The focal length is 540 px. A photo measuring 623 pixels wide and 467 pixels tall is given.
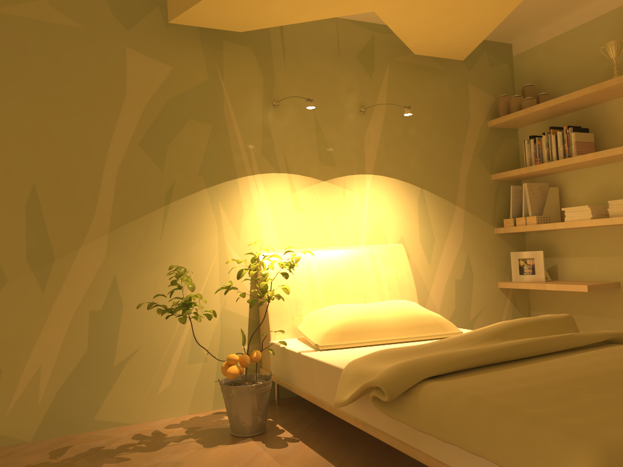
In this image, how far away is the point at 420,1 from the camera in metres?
2.84

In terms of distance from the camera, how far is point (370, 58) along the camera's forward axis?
3.64 m

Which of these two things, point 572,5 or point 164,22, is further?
point 572,5

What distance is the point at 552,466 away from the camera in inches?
47.2

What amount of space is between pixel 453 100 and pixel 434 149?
0.42 meters

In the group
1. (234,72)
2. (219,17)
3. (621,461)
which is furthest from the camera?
(234,72)

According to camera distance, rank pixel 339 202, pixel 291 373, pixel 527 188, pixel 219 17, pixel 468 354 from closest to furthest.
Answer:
pixel 468 354
pixel 291 373
pixel 219 17
pixel 339 202
pixel 527 188

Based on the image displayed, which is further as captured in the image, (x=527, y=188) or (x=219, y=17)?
(x=527, y=188)

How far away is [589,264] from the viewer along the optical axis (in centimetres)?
363

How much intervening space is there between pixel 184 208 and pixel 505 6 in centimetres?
210

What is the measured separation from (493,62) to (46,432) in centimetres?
381

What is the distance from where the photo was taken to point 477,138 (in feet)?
13.1

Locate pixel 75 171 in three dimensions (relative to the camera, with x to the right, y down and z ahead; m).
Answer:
(-1.24, -0.32, 2.83)

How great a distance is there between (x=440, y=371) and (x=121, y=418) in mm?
1876

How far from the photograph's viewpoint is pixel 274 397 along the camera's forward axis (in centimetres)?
322

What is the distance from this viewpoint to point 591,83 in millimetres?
3571

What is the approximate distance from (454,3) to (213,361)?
237cm

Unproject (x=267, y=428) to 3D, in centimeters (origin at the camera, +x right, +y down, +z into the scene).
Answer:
(-22, 97, 269)

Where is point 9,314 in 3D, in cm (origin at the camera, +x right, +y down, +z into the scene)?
(-150, 40, 267)

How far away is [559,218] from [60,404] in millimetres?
3329

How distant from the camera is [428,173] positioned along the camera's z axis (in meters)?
3.78

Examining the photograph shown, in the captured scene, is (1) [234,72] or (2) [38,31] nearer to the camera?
(2) [38,31]

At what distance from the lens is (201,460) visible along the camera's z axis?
2317mm
